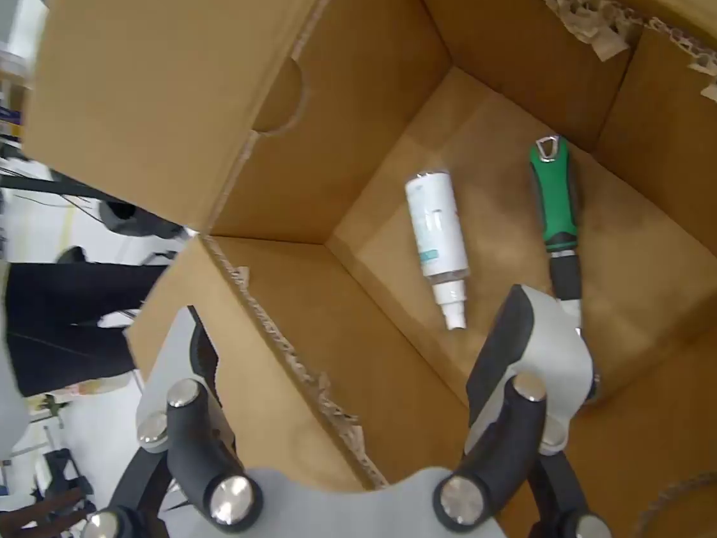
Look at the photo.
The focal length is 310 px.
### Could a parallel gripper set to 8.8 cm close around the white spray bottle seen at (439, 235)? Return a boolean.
true

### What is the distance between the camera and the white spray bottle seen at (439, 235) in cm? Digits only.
25.9

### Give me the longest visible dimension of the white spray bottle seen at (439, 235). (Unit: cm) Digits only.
13.7

